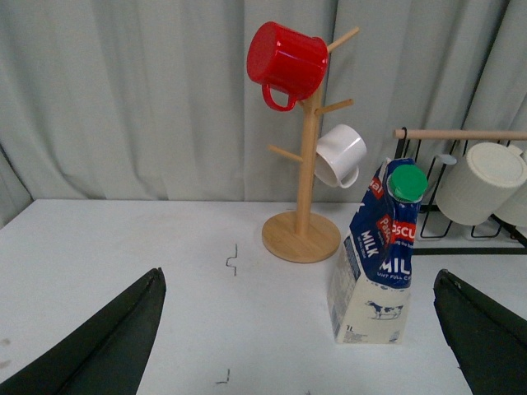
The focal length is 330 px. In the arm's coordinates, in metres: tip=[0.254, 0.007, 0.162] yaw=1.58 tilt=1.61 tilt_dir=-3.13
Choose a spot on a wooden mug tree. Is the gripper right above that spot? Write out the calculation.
Wooden mug tree: at (303, 189)
Spot straight below the gripper: below the image
Error right in the image ~ 0.054 m
Error up in the image ~ 0.351 m
Image right, in the arm's axes = (cos(yaw), sin(yaw)) = (cos(1.58), sin(1.58)) = (-0.009, 1.000)
Image up, in the arm's axes = (-sin(yaw), cos(yaw)) = (-1.000, -0.009)
Move = error right * image right + error up * image up = 0.054 * (-0.009, 1.000) + 0.351 * (-1.000, -0.009) = (-0.351, 0.051) m
Goal = tip + move = (0.254, 0.007) + (-0.351, 0.051) = (-0.097, 0.058) m
Length of the move = sqrt((-0.351)**2 + 0.051**2) = 0.355 m
Lined up (within 0.02 m)? 0.355 >= 0.02, so no
